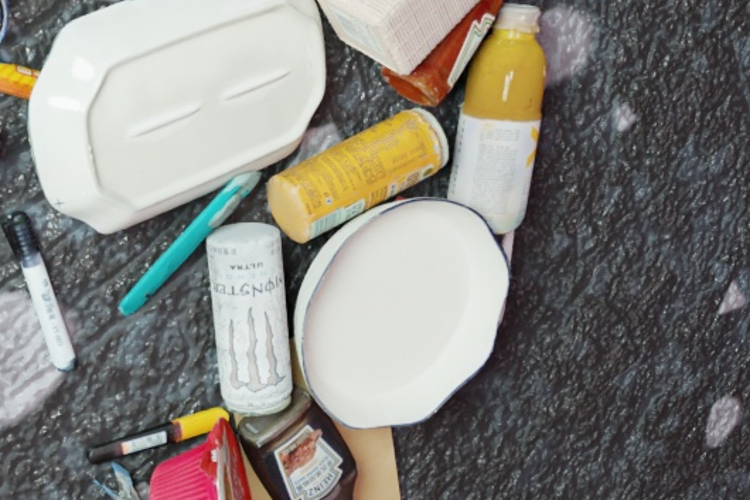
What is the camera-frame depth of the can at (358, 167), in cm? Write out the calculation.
Edges: (272, 216), (443, 130)
Real size parallel to the image plane ≈ 15.4 cm
Apparent size = √((443 − 272)² + (216 − 130)²) = 191 px
Focal length ≈ 1300 px
Distance from the camera = focal length × real size / apparent size = 1300 × 15.4 / 191 = 104.8 cm
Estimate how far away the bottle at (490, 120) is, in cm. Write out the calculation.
Edges: (528, 5), (493, 232)
Real size parallel to the image plane ≈ 19.3 cm
Apparent size = √((528 − 493)² + (232 − 5)²) = 230 px
Distance from the camera = focal length × real size / apparent size = 1300 × 19.3 / 230 = 109.1 cm
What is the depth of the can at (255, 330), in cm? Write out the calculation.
Edges: (243, 222), (261, 415)
Real size parallel to the image plane ≈ 15.3 cm
Apparent size = √((261 − 243)² + (415 − 222)²) = 194 px
Distance from the camera = focal length × real size / apparent size = 1300 × 15.3 / 194 = 102.5 cm
